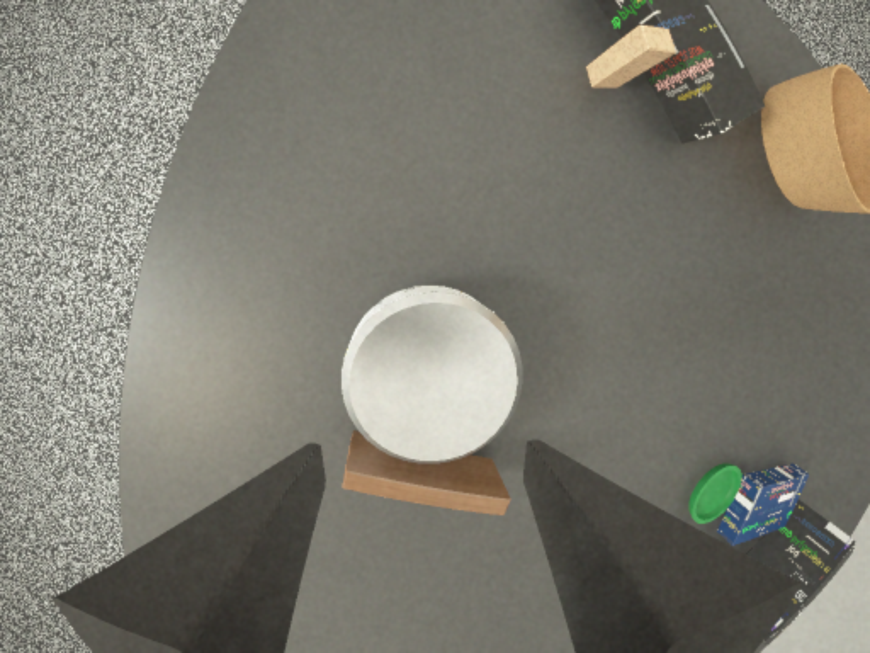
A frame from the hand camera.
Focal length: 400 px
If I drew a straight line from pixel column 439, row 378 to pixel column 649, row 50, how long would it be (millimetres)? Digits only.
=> 181
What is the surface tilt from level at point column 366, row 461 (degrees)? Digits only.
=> 90
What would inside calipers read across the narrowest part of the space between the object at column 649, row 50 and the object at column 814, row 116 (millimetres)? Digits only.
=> 135
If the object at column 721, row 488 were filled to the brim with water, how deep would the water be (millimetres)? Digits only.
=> 6
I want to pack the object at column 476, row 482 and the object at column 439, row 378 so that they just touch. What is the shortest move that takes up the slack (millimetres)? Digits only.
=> 5
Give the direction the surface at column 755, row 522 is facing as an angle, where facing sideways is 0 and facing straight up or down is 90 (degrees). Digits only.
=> 89
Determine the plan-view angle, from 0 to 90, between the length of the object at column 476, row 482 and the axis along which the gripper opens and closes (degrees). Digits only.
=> 16
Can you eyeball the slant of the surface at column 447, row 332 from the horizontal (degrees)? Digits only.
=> 0
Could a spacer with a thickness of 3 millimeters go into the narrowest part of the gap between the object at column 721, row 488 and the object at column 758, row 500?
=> Yes
